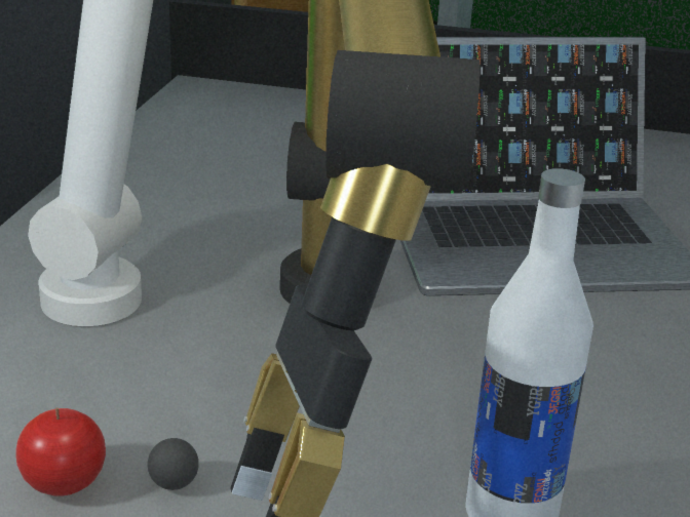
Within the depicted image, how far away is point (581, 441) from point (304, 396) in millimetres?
401

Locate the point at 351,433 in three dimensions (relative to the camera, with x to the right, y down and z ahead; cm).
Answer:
(0.6, 15.9, 98.5)

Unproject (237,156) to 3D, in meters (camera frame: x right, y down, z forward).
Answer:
(-0.153, -0.146, 1.545)

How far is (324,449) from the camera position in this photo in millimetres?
664

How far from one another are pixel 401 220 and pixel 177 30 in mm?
1233

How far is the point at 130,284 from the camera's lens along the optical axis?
1.135 m

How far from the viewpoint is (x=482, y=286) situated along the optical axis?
121.7 cm

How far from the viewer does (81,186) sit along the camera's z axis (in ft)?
3.481

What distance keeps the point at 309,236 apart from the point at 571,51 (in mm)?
492

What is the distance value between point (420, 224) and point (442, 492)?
49.3cm

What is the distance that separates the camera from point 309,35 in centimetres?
106.3

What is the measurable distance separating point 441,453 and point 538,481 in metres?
0.138

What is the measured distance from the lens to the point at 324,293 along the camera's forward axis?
69.5 cm

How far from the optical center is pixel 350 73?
659mm

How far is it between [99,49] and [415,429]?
45.3 centimetres

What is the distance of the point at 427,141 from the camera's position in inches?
25.70

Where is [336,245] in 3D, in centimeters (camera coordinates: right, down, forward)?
(-0.6, -0.8, 69.1)

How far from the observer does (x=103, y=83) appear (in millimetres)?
1003
